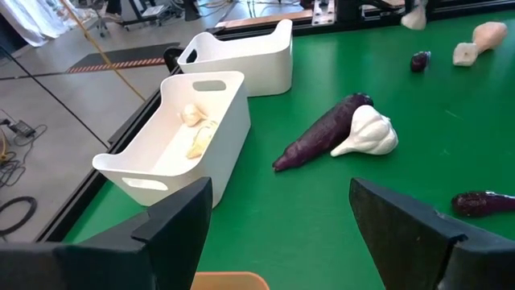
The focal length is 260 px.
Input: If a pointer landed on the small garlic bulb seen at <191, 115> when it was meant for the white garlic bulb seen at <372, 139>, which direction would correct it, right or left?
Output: right
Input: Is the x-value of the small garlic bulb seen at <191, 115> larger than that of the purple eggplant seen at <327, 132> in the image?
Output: no
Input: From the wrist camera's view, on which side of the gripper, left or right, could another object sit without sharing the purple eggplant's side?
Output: left
